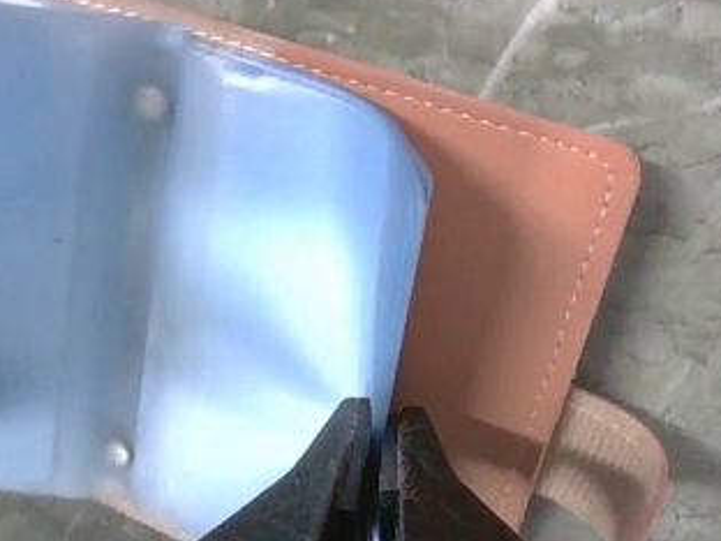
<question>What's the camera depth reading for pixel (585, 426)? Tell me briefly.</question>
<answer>The camera's distance to pixel (585, 426) comes out to 16 centimeters.</answer>
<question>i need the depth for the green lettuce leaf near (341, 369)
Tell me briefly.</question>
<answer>There isn't a green lettuce leaf in this view.</answer>
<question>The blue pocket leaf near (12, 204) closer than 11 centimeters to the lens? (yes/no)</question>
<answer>No.</answer>
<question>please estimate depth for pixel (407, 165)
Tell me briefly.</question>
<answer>The range from the camera to pixel (407, 165) is 14 centimeters.</answer>
